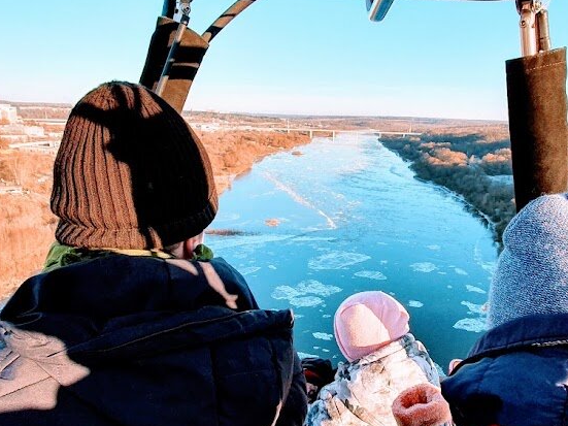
The real width of the brown knit hat at 130,173 is roughly two hundred twenty-two millimetres.
The range from the camera to the jacket hood at 158,349 is six hundred sixty-one millimetres.
A straight line from the brown knit hat at 130,173 to the jacket hood at 158,349 would be two hundred seventy-eight millimetres long.
